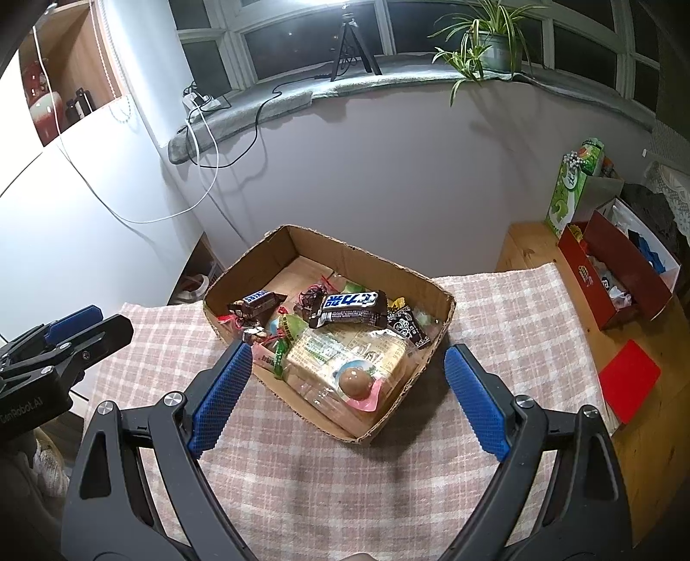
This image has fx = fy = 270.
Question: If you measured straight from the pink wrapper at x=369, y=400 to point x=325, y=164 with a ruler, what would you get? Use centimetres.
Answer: 55.7 centimeters

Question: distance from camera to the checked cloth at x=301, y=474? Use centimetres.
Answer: 20.8 centimeters

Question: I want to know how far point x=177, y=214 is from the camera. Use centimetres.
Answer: 65.6 centimeters

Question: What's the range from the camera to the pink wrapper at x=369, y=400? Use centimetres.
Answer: 20.3 centimeters

